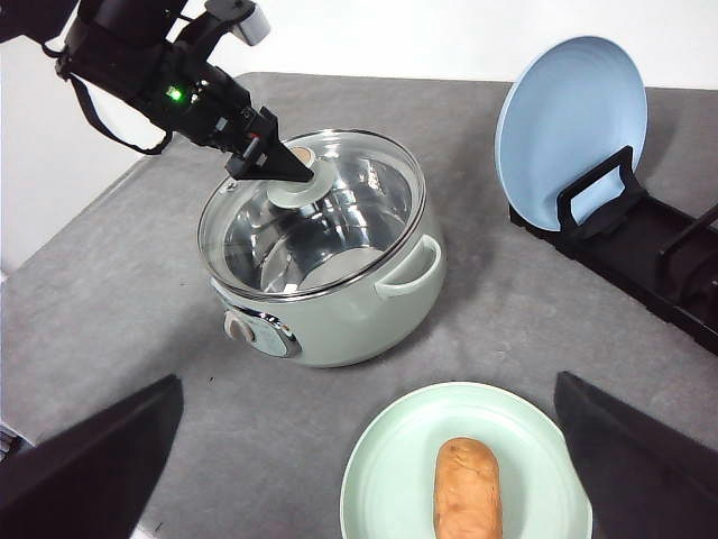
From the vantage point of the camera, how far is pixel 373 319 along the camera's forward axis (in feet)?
1.569

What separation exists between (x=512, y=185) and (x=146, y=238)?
57.0 centimetres

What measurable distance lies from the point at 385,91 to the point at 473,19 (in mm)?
194

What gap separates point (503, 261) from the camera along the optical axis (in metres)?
0.588

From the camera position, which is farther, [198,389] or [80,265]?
[80,265]

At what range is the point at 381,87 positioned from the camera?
3.020 feet

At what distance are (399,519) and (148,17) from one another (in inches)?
16.74

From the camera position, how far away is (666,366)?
461 mm

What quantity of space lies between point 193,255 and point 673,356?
2.002ft

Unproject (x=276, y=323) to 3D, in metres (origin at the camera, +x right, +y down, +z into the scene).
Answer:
(-0.086, 0.053, 0.475)

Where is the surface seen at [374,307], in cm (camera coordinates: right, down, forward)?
(0.5, 3.6, 46.8)

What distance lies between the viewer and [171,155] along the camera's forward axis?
3.145ft

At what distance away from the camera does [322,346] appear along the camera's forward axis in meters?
0.491

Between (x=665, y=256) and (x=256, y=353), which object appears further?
(x=256, y=353)

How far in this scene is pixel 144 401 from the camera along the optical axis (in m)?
0.095

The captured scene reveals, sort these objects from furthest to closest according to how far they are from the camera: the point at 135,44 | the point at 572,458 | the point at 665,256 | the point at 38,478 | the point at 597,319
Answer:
the point at 597,319
the point at 665,256
the point at 135,44
the point at 572,458
the point at 38,478

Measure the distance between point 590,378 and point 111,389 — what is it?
1.763 ft

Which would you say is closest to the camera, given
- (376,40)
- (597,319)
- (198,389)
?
(597,319)

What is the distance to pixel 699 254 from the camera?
20.25 inches

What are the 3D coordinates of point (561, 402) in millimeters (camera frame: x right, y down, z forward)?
(41, 29, 108)

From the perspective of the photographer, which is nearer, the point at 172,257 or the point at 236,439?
the point at 236,439

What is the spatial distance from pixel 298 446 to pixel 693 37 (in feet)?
2.275

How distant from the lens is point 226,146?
1.409ft
